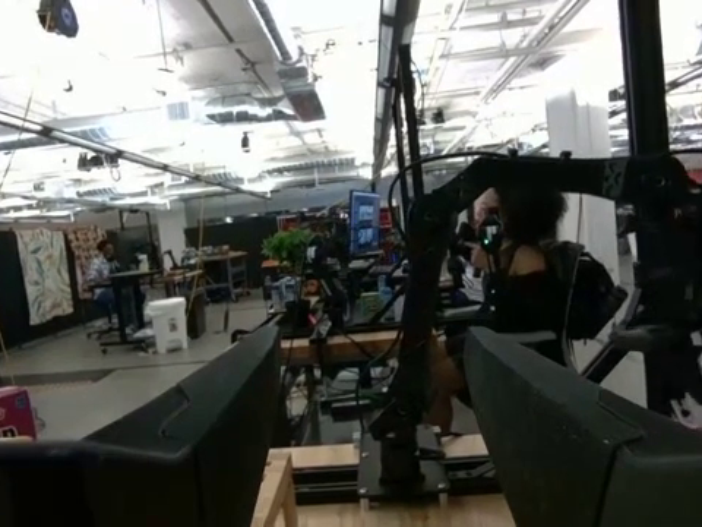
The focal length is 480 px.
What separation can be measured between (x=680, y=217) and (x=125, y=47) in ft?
14.806

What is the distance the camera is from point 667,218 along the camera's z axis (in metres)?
0.543

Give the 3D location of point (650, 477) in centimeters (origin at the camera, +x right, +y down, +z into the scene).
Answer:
(3.3, 2.4, 5.3)

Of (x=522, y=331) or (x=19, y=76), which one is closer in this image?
(x=522, y=331)

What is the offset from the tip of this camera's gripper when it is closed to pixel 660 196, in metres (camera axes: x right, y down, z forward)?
(0.340, -0.094, 0.428)

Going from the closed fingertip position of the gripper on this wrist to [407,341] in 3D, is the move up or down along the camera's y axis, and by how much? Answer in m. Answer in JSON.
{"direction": "down", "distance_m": 0.087}

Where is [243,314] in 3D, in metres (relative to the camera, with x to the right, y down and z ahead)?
(-1.238, 0.580, 5.418)

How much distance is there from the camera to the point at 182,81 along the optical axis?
473.1 centimetres

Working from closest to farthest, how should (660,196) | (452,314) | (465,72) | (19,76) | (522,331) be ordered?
(660,196), (522,331), (452,314), (19,76), (465,72)

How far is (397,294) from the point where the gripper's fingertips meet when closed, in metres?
1.878

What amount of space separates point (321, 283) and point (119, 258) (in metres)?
4.338

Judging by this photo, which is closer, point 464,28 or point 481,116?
point 464,28

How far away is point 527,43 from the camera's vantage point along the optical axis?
15.514 ft

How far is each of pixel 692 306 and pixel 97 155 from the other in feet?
19.680

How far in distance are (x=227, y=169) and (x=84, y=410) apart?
3.061 meters

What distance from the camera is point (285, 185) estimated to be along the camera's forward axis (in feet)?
18.383

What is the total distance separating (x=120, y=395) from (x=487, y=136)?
4.476m

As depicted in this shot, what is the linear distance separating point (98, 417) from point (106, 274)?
2.383m

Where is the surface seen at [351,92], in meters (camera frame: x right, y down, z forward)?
(0.005, -1.921, 5.352)

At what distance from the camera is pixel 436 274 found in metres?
0.635

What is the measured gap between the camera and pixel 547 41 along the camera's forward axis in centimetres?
461.6

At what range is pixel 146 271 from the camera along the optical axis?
5.401 metres

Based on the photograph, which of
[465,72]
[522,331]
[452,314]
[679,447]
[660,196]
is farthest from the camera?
[465,72]

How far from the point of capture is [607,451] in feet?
0.197

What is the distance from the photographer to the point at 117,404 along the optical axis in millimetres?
3614

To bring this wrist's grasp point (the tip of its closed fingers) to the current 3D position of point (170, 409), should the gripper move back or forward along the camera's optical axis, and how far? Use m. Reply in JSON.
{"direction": "back", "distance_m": 0.043}

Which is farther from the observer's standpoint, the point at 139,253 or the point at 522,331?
the point at 139,253
